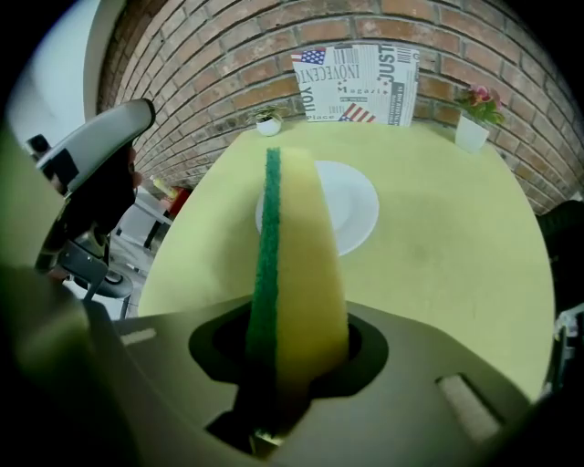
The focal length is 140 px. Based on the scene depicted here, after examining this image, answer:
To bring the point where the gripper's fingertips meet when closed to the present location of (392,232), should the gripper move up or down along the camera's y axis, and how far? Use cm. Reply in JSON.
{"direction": "up", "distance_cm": 4.9}

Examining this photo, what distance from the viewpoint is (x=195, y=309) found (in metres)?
0.147

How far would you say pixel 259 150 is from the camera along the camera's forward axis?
0.961 feet

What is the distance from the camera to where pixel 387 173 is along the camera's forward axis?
0.171m

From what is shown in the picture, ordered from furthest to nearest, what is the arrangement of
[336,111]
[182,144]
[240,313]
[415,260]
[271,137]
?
1. [182,144]
2. [271,137]
3. [336,111]
4. [415,260]
5. [240,313]

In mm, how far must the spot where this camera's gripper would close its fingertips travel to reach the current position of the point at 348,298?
62

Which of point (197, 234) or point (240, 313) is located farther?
point (197, 234)

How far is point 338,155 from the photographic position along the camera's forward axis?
21.5cm

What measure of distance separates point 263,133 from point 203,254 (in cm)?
31.5

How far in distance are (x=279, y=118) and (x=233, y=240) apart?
30.1 cm

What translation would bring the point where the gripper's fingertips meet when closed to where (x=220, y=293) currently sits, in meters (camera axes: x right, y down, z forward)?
(-0.082, 0.027, 0.044)

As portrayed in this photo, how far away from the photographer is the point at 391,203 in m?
0.148

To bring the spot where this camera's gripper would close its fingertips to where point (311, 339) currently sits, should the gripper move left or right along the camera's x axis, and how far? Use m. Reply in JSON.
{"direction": "right", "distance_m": 0.017}

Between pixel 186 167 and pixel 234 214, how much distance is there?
0.814 m

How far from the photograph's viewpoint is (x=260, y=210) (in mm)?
183

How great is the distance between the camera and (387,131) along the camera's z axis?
0.727ft

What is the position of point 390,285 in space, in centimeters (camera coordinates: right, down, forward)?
(9.3, 5.5, 11.0)

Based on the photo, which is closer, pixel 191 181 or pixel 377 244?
pixel 377 244

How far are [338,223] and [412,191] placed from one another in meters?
0.118

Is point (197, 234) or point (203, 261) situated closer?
point (203, 261)

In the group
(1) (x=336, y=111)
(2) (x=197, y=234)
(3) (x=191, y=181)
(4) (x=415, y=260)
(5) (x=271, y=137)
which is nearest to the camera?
(4) (x=415, y=260)

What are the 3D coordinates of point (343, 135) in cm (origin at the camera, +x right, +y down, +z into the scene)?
(10.6, -19.2, 24.4)

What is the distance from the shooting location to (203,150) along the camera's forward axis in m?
0.539

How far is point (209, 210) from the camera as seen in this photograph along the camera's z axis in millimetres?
235

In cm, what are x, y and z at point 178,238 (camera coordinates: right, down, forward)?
(-22.2, 2.0, 22.4)

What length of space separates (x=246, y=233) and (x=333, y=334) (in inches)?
6.16

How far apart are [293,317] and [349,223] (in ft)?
0.368
